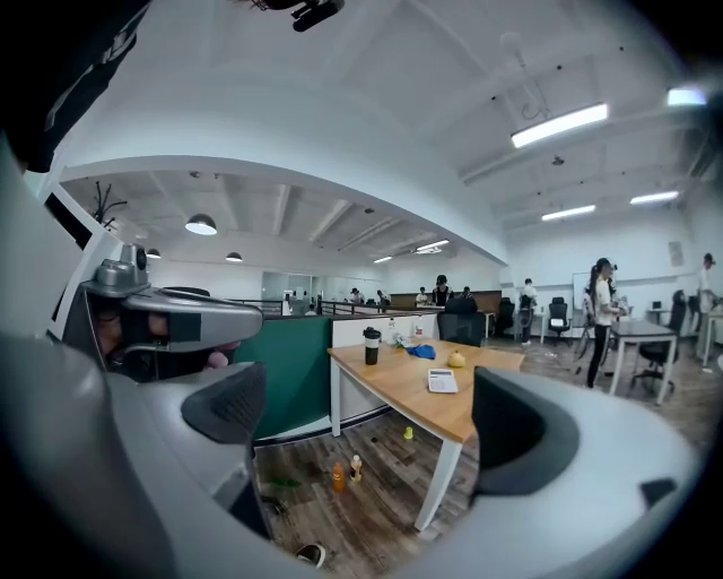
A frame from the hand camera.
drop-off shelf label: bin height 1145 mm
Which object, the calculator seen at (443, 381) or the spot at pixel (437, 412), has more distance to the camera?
The calculator seen at (443, 381)
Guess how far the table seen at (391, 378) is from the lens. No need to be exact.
73 centimetres
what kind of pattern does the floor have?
The floor has a wood-plank pattern in mixed brown and grey tones.
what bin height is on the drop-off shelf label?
The label gives a bin height of 1145 mm.
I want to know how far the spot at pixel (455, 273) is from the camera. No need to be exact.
549 centimetres
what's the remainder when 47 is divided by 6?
The remainder is 5, since 6 times 7 is 42.
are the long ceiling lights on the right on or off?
They're on.
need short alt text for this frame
Fisheye gripper view of an open-plan office with people in the background and a few small items on a nearby desk.
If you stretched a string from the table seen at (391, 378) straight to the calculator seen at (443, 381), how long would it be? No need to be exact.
23 centimetres
